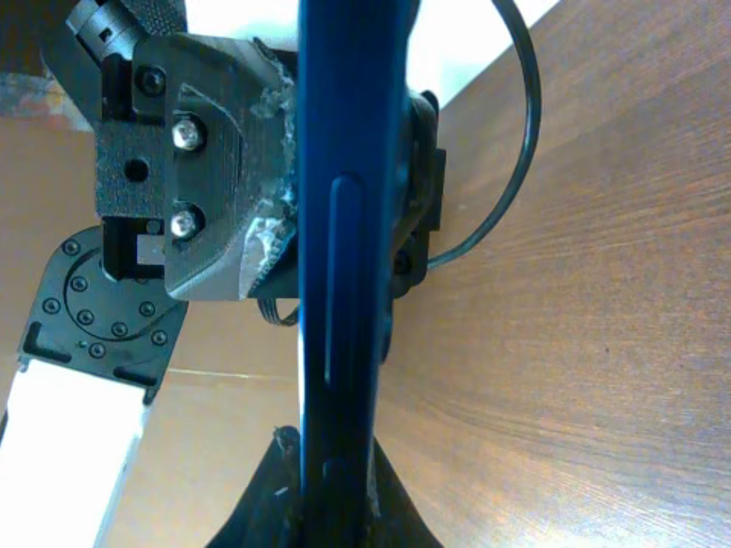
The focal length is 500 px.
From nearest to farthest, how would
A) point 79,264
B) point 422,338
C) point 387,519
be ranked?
point 387,519, point 79,264, point 422,338

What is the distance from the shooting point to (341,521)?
6.5 cm

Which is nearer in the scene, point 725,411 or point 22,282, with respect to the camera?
point 725,411

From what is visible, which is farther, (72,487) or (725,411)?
(725,411)

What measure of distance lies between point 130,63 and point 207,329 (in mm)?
773

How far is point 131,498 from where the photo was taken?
0.771 m

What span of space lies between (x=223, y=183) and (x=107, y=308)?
0.361 ft

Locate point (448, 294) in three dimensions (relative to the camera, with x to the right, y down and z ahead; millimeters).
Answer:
(103, 26, 622)

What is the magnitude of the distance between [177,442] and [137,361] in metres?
0.686

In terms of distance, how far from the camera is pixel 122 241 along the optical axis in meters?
0.142

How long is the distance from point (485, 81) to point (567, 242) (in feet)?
0.872

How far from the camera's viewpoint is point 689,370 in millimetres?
313

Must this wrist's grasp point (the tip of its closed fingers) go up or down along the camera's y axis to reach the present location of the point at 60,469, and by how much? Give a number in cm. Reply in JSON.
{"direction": "down", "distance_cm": 4.9}

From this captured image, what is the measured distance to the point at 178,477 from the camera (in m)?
0.796

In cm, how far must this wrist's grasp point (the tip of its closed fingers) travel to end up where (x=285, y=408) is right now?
81.7

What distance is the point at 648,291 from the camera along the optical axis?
0.349 metres

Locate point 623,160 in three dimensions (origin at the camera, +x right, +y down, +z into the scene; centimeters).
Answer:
(19.6, -8.6, 38.4)

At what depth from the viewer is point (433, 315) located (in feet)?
2.154

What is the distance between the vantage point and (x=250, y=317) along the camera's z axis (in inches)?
35.02

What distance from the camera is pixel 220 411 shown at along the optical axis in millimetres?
837

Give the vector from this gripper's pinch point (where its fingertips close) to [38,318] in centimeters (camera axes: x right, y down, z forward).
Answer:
(-12.6, -1.7, 9.5)

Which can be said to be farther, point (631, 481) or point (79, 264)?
point (631, 481)

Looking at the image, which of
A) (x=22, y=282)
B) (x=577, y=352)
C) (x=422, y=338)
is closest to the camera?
(x=577, y=352)

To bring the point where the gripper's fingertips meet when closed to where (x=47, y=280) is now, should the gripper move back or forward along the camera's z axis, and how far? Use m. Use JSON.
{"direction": "forward", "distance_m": 0.094}

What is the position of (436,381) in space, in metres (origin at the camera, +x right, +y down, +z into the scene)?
(0.088, 0.134, 0.625)

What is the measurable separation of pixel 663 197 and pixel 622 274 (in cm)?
6.1

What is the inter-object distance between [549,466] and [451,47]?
1.466ft
